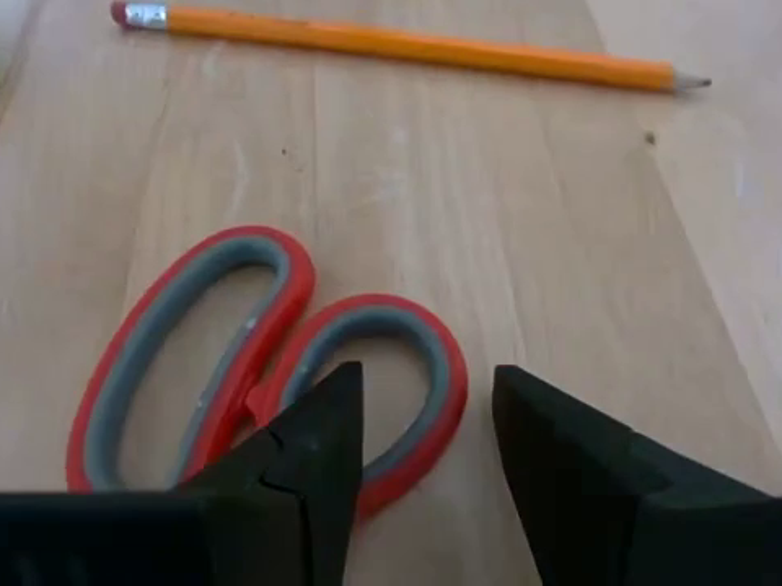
After rotating the image 360 degrees, does the red-handled scissors at (x=245, y=397) appear to the left of the orange pencil at (x=559, y=64)?
(A) yes
(B) no
=> (A) yes
If a sheet slid horizontally across the camera's lens and covered the orange pencil at (x=559, y=64) before the red-handled scissors at (x=245, y=397), which side did it come in from, right or left?
(A) right
(B) left
=> (A) right
